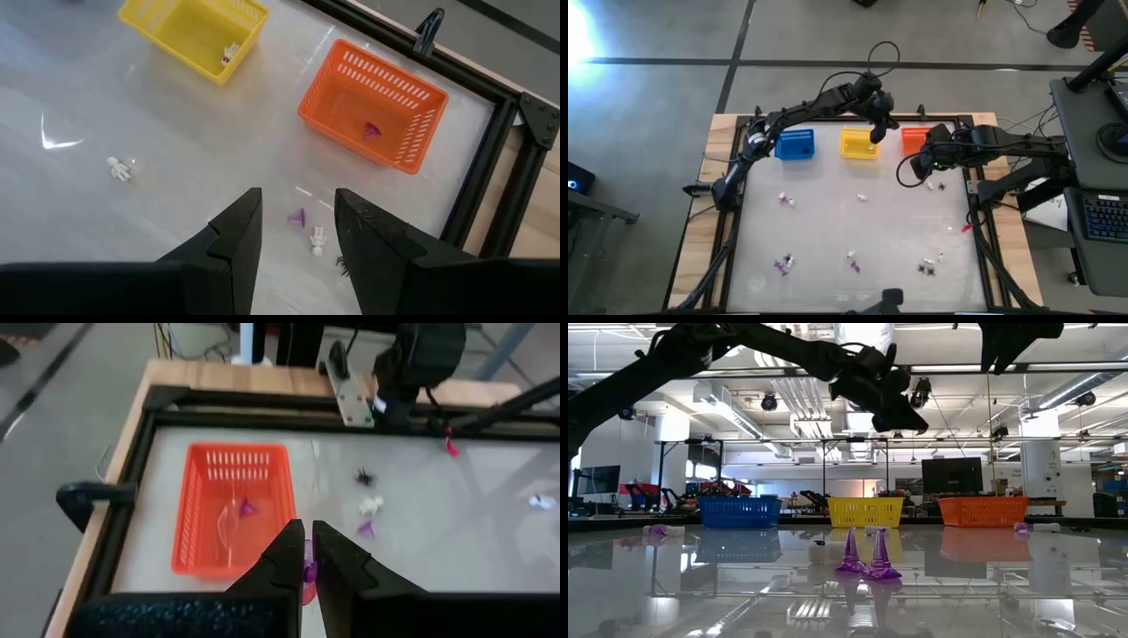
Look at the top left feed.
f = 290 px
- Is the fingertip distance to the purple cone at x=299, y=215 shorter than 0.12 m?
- nope
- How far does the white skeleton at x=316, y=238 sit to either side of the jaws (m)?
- right 0.038 m
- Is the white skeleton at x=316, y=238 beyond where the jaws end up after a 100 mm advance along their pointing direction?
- yep
